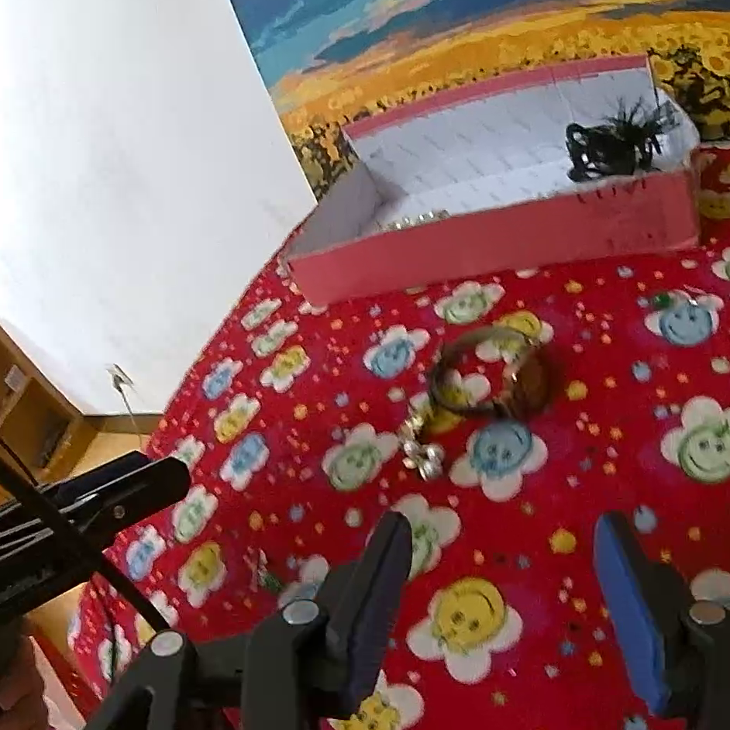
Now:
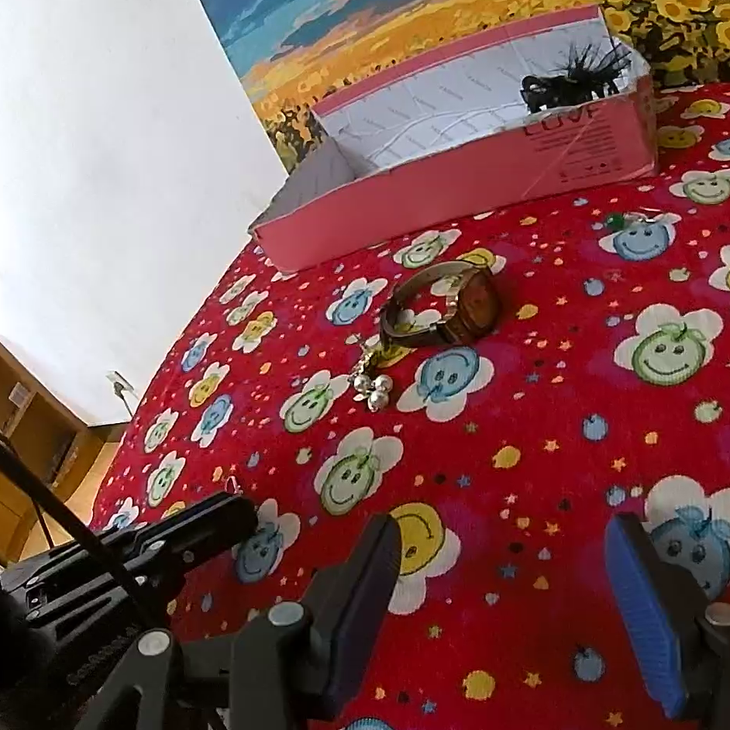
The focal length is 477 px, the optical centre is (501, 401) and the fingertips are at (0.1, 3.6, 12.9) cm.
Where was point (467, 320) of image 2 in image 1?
[519, 395]
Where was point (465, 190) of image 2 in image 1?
[511, 248]
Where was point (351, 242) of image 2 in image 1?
[386, 283]
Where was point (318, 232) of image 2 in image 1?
[353, 271]
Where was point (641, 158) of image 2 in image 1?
[686, 232]
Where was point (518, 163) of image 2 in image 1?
[568, 228]
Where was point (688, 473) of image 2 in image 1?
[725, 567]
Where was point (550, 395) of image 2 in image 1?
[603, 483]
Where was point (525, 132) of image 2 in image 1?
[579, 199]
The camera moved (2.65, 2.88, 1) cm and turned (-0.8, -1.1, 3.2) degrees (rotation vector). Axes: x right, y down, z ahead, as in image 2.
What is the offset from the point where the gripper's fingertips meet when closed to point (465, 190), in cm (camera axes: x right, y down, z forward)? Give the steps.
Same point in image 1: (511, 248)
Lens distortion: too large to triangulate
Depth ≈ 25.4 cm
Right of the camera ≈ -2.1 cm
Down from the camera ≈ -12.1 cm
From the fingertips = (right, down, depth) - fingertips = (-2.1, -12.1, 25.4) - (0.1, 3.6, 12.9) = (-2.2, -15.7, 12.5) cm
Would closing now pinch that exact spot? no
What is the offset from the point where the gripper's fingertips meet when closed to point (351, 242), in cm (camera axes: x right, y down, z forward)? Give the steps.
Same point in image 1: (386, 283)
Lens distortion: too large to triangulate
Depth ≈ 29.5 cm
Right of the camera ≈ -10.0 cm
Down from the camera ≈ -10.7 cm
From the fingertips = (right, down, depth) - fingertips = (-10.0, -10.7, 29.5) - (0.1, 3.6, 12.9) = (-10.1, -14.3, 16.6) cm
Would closing now pinch that exact spot? no
